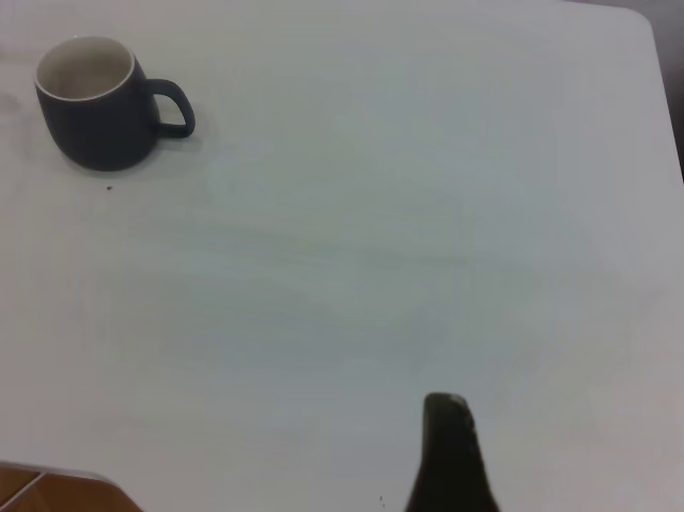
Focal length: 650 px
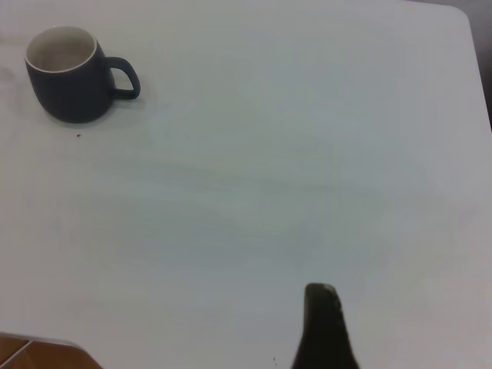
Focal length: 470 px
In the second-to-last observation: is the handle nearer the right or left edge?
left
